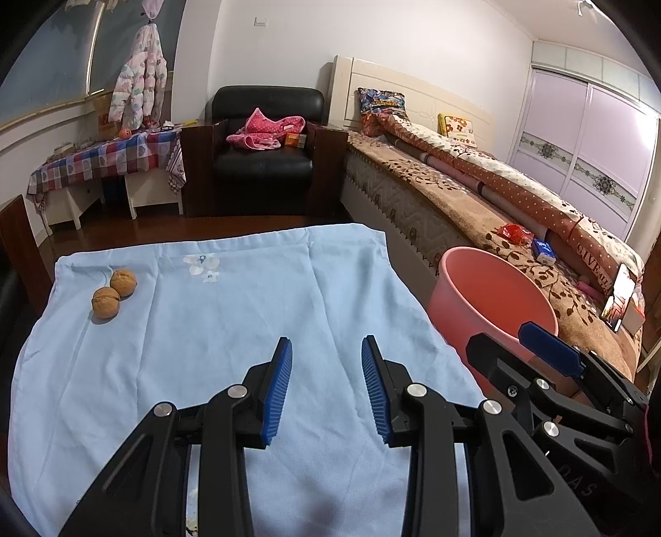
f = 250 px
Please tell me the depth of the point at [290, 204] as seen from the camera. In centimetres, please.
It's 140.6 cm away.
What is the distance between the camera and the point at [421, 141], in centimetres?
108.3 cm or so.
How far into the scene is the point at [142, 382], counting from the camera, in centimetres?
17.0 cm or so.
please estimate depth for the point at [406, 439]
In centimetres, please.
6.3 cm or so.
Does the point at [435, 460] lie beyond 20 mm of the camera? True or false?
true
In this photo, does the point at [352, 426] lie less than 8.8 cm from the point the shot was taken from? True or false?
false
